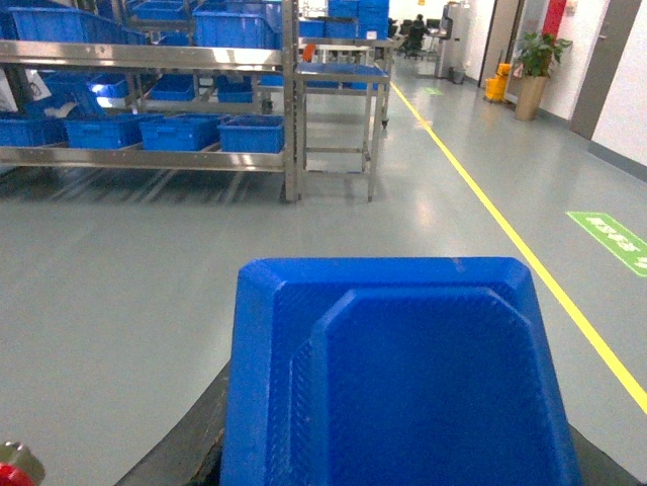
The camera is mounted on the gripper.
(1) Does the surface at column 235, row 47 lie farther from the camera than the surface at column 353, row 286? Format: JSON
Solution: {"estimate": true}
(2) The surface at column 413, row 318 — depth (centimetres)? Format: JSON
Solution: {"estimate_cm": 6.2}
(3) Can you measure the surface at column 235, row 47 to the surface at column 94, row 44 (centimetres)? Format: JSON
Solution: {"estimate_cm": 69.1}
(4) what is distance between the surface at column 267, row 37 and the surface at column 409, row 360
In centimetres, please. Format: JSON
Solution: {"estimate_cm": 242.1}
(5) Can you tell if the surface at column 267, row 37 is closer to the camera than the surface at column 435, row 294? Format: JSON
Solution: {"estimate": false}
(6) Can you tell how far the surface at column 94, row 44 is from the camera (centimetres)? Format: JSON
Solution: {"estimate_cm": 202.3}
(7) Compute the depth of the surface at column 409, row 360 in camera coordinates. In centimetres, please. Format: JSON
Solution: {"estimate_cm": 6.1}
